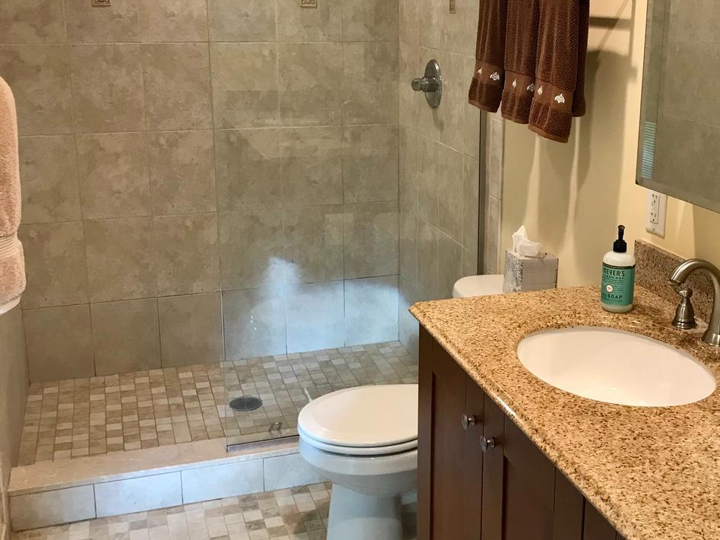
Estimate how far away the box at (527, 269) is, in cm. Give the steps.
Opposite edges: (503, 272), (557, 272)
Physical size ≈ 14.7 cm
Size in pixels = 557 - 503 = 54 px
Focal length ≈ 950 px
Depth = focal length * physical size / size in pixels = 950 * 14.7 / 54 = 258.6 cm
